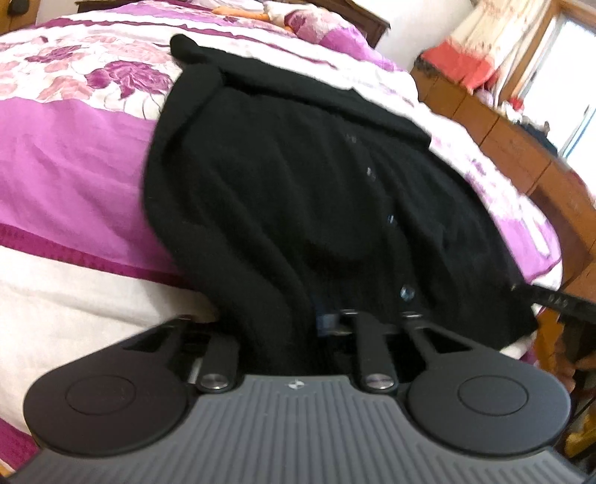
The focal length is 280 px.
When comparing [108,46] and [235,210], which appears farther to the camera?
[108,46]

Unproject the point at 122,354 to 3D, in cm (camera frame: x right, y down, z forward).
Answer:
(-4.9, 3.4, 6.2)

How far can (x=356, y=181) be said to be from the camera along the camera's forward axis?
0.21 meters

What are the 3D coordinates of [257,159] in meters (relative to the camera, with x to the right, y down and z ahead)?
(-0.026, -0.049, 0.177)

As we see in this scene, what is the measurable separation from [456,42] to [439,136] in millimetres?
2296

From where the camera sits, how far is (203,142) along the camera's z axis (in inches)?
6.63

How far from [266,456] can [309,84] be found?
0.41m

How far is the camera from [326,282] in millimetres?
154

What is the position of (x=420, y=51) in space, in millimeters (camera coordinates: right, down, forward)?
(1203, -1786, 2113)

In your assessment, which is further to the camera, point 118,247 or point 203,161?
point 203,161

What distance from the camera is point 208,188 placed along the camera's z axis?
0.445 ft

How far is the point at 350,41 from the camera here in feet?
3.38

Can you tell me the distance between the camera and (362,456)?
0.122 ft

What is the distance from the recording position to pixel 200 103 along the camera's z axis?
7.71 inches

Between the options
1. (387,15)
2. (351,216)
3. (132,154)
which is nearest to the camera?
(132,154)

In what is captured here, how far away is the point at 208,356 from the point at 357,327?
0.05 m

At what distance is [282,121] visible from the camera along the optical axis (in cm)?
23.6

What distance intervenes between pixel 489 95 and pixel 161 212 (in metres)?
2.56

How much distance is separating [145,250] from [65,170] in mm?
73

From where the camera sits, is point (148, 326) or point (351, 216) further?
point (351, 216)

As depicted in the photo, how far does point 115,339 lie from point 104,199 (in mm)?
71

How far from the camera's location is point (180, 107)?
181 mm

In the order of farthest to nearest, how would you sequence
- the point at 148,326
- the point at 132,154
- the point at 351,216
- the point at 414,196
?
the point at 414,196 → the point at 351,216 → the point at 132,154 → the point at 148,326
